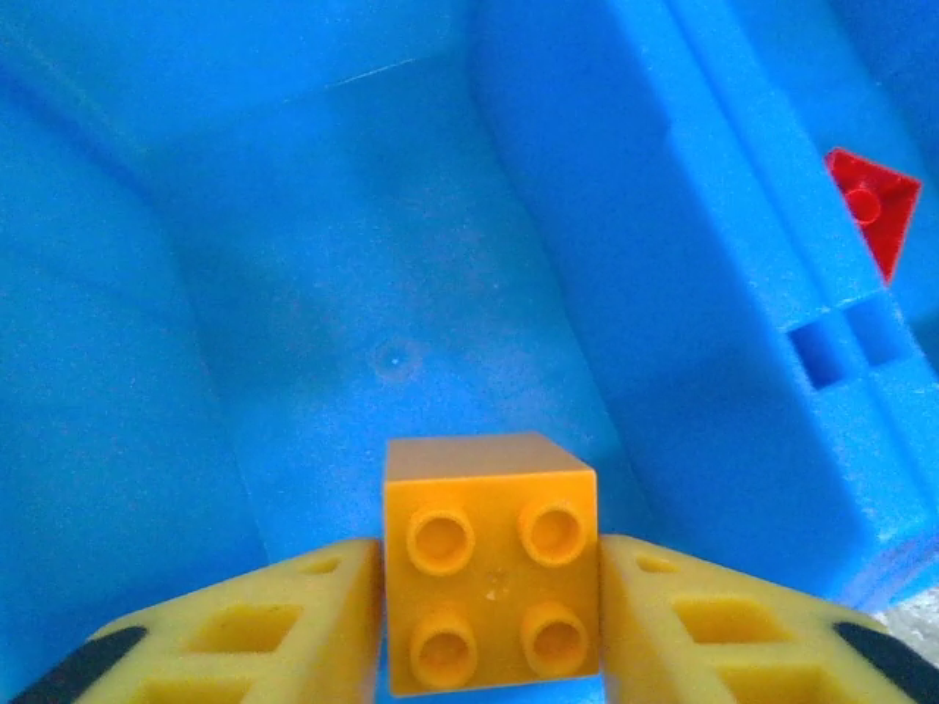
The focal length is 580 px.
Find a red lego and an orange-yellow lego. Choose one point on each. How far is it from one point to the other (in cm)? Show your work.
Red lego: at (882, 197), depth ≈ 19.5 cm
Orange-yellow lego: at (490, 514), depth ≈ 8.3 cm
Difference across the image ≈ 15.7 cm
Depth difference = 19.5 - 8.3 = 11.2 cm
Straight-line distance = √(difference across the image² + depth difference²) = √(15.7² + 11.2²) = 19.3 cm
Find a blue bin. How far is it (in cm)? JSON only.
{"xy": [308, 233], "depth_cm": 21.1}
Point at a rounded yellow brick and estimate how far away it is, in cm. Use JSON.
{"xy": [445, 656], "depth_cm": 8.3}
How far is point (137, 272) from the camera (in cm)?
18.3
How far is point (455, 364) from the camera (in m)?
0.203
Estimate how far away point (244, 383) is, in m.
0.201
